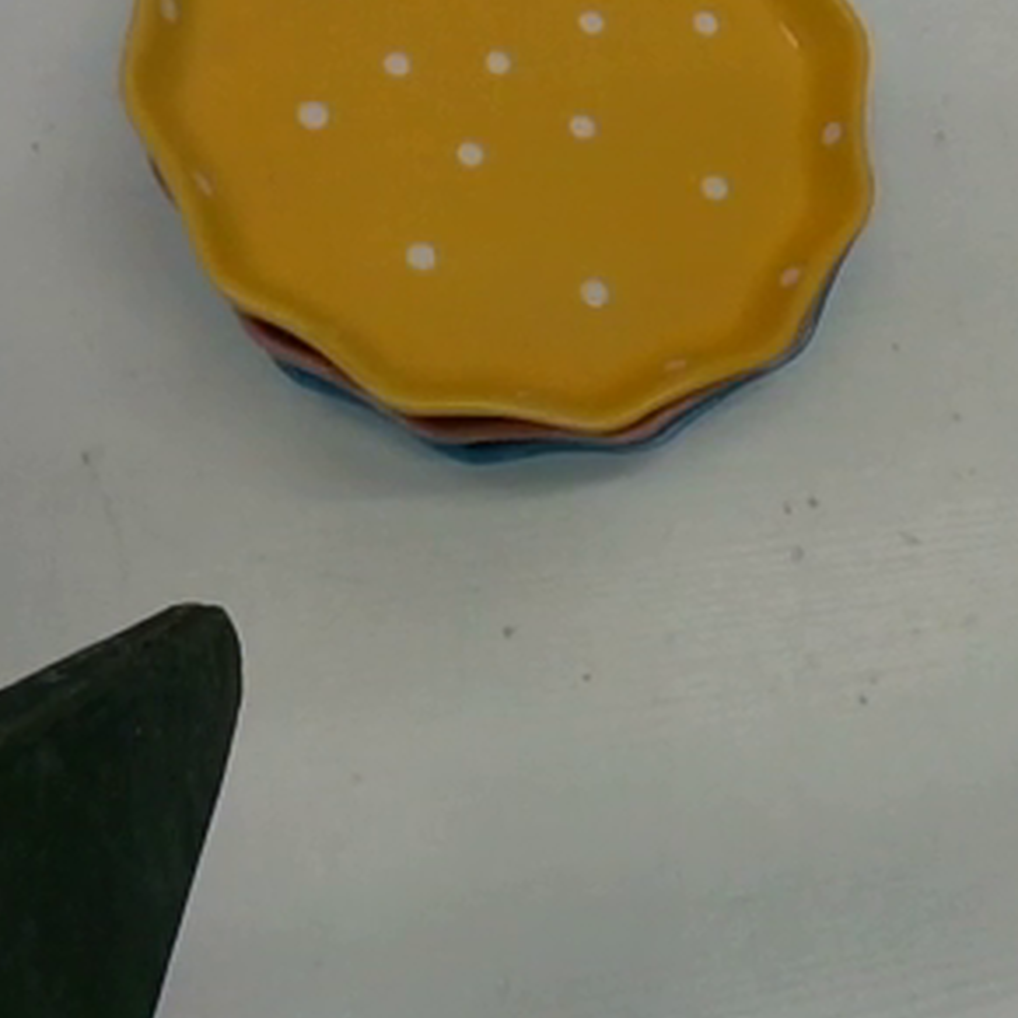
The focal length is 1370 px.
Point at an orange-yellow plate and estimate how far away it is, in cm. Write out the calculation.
Pixel: (495, 78)
Opposite edges: (129, 48), (864, 114)
Span in pixels = √((864 - 129)² + (114 - 48)²) = 738 px
Actual span ≈ 18.8 cm
Distance from the camera = focal length × actual span / span in pixels = 1370 × 18.8 / 738 = 34.9 cm
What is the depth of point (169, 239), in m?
0.382
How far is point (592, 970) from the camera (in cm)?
35.7
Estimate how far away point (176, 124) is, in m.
0.330
